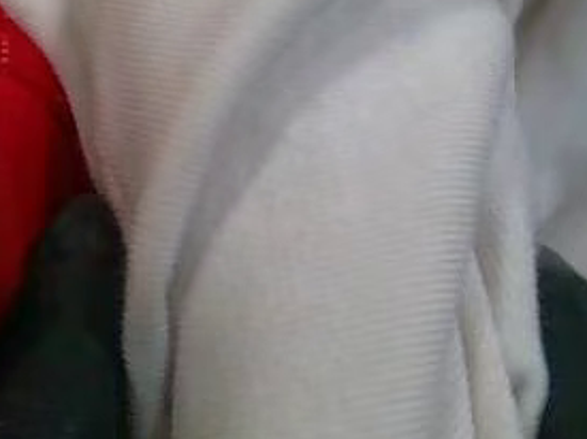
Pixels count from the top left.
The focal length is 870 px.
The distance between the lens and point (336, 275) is 0.063 meters.
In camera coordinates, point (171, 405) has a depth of 0.067 meters.
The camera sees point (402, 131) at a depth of 0.069 meters.
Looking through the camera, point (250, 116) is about 0.069 meters away.
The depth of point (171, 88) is 0.070 meters.
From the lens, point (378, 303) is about 0.062 meters away.
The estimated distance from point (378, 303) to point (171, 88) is 0.024 meters.
